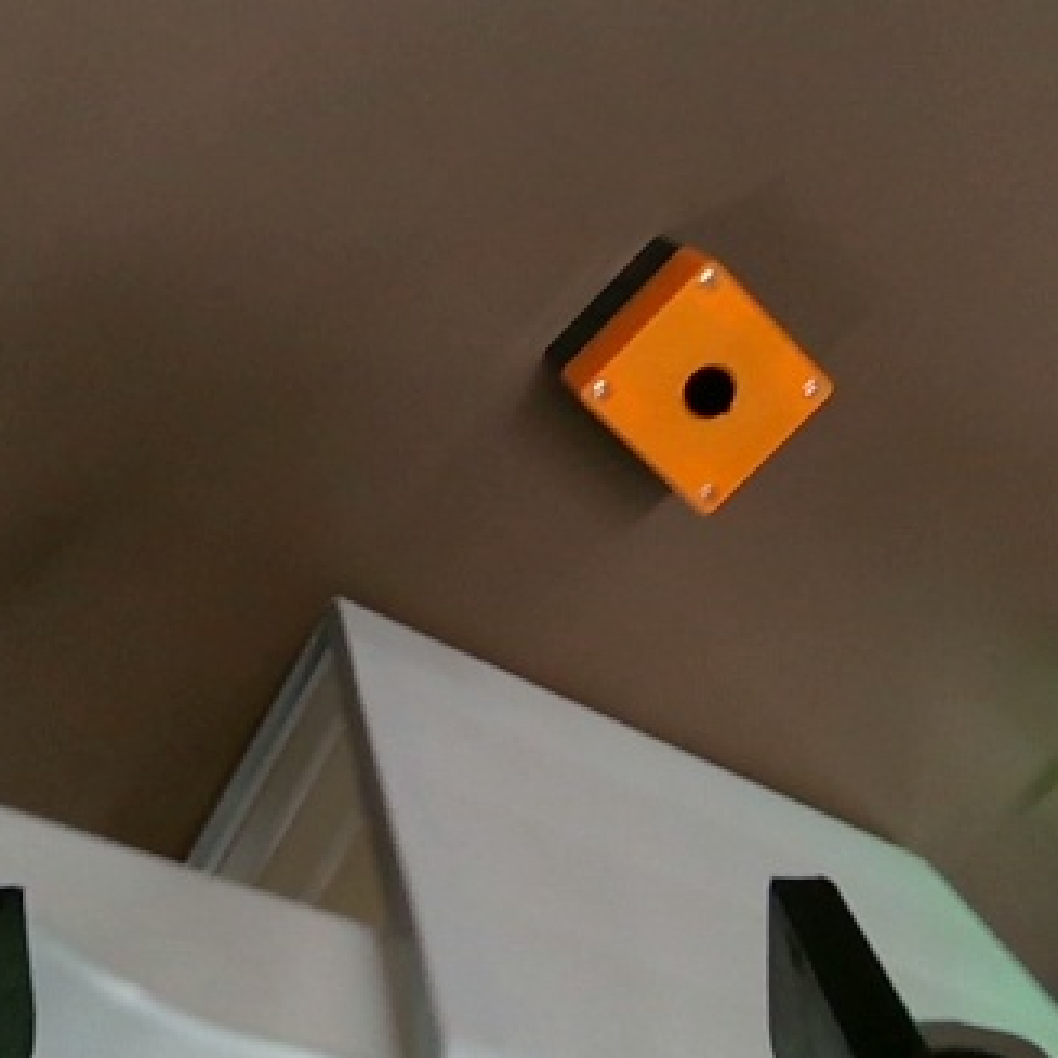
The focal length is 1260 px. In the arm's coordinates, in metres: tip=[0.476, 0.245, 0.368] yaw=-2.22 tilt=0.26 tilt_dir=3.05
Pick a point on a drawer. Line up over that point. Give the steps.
Drawer: pixel (92, 994)
Where the gripper would land: (319, 297)
Offset right in the picture ≈ -0.062 m
Offset up in the picture ≈ -0.090 m
Picture right, in the arm's axes = (cos(yaw), sin(yaw)) = (cos(-2.22), sin(-2.22)) = (-0.605, -0.797)
Picture up, in the arm's axes = (-sin(yaw), cos(yaw)) = (0.797, -0.605)
Move = offset right × picture right + offset up × picture up = -0.062 × (-0.605, -0.797) + (-0.090) × (0.797, -0.605) = (-0.034, 0.104) m
New position = tip + move = (0.476, 0.245) + (-0.034, 0.104) = (0.442, 0.349) m
Length of the move = √((-0.034)² + 0.104²) = 0.109 m
Lined up already (within 0.02 m)? 0.109 ≥ 0.02, so no
